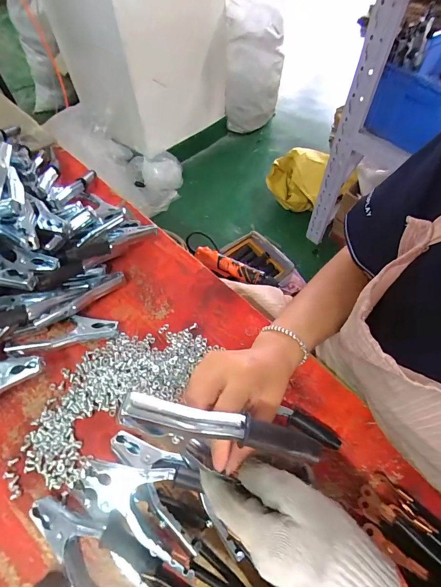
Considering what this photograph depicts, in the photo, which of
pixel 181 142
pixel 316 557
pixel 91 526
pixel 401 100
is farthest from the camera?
pixel 181 142

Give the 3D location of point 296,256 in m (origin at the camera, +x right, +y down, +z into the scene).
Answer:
(0.379, -0.183, 1.561)

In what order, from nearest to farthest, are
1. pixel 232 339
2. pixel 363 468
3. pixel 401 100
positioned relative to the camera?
pixel 363 468
pixel 232 339
pixel 401 100

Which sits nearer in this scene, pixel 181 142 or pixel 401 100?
pixel 401 100

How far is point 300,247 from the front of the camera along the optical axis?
1.593 metres

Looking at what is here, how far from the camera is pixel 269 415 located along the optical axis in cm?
27.5

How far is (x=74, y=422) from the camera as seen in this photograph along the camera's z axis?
384 mm

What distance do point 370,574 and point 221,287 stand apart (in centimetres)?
35.8

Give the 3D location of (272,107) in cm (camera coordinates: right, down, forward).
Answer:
(35.7, -129.1, 217.0)

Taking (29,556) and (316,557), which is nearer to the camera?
(316,557)

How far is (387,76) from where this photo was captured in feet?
3.145

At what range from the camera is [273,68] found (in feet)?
6.174

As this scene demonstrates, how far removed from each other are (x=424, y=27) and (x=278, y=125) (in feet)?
4.509

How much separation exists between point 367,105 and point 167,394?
1110mm

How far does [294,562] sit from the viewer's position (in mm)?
211

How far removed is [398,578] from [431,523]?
142 mm

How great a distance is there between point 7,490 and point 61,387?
11.8cm

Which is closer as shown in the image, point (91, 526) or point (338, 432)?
point (91, 526)

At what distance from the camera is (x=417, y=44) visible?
3.146ft

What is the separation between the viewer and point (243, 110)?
2.112 meters

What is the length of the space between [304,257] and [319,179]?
0.442 m

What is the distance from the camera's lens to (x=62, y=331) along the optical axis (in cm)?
45.6

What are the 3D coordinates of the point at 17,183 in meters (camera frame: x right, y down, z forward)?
(-0.306, -0.166, 0.473)
